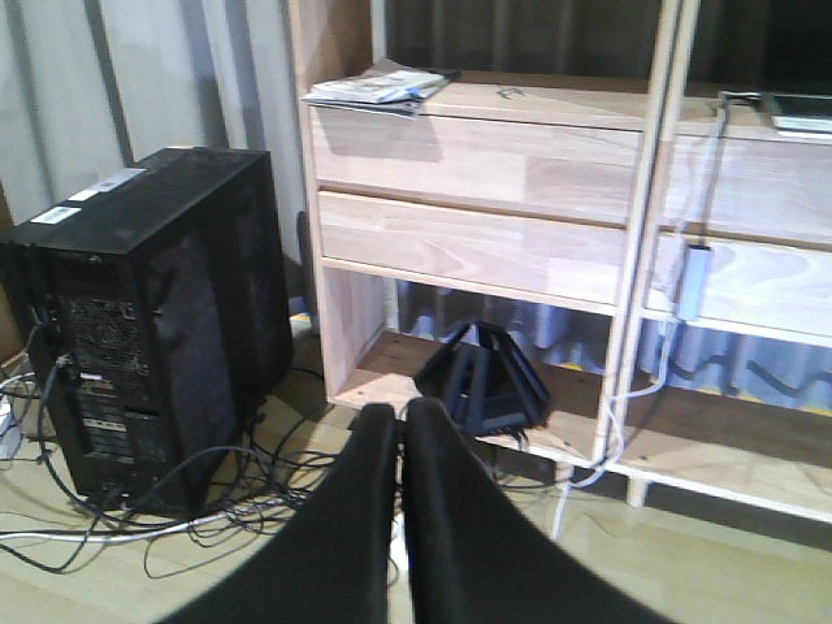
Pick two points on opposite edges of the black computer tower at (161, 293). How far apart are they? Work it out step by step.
Real size ≈ 57.8 cm
Opposite edges: (120, 174), (213, 444)
Apparent size = √((213 − 120)² + (444 − 174)²) = 286 px
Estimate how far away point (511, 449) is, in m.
1.445
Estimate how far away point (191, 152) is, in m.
1.470
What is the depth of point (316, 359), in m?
1.741
